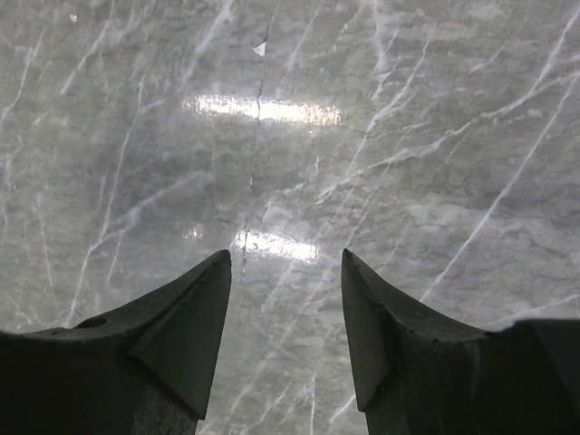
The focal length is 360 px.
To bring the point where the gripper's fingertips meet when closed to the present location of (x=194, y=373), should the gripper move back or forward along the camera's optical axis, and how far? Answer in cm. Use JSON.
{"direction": "back", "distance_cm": 5.0}

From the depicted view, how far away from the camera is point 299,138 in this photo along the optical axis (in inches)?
11.09

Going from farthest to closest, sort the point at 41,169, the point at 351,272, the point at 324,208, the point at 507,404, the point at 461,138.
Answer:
the point at 41,169
the point at 324,208
the point at 461,138
the point at 351,272
the point at 507,404

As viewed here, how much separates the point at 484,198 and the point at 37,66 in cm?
40.4

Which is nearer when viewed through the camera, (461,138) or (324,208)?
(461,138)

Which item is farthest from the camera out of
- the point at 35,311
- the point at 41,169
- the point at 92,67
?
the point at 35,311

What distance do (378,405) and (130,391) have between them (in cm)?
5.1

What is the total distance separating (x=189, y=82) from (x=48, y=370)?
28.6 centimetres

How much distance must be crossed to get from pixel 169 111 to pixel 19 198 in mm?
198

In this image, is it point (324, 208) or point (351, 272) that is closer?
point (351, 272)

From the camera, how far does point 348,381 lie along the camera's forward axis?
0.31 metres

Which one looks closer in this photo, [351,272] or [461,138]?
[351,272]

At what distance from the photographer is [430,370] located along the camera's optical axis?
2.00 inches

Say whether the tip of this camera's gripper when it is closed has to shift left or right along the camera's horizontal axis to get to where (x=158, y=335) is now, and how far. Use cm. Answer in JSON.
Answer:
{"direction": "left", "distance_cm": 2.4}

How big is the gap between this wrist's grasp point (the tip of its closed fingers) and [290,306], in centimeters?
17.2

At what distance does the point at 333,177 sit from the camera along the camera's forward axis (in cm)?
28.1

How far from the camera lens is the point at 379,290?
0.330 feet

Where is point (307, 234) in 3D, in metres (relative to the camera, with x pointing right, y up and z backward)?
(0.008, -0.015, -0.294)

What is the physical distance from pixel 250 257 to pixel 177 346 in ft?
0.74

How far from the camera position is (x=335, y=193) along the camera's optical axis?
0.28 metres

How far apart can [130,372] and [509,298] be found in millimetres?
280

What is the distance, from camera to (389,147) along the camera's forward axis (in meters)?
0.27

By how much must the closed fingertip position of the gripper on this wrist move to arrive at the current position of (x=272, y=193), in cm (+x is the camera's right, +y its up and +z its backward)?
(-1.5, 3.7, -14.6)

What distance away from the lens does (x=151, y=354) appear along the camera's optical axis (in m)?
0.07

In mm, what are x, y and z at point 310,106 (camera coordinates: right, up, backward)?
(10, 84, -275)

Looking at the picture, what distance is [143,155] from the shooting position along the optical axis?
0.32m

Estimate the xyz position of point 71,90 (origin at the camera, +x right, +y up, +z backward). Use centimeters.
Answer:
(-20.8, 11.5, -32.4)
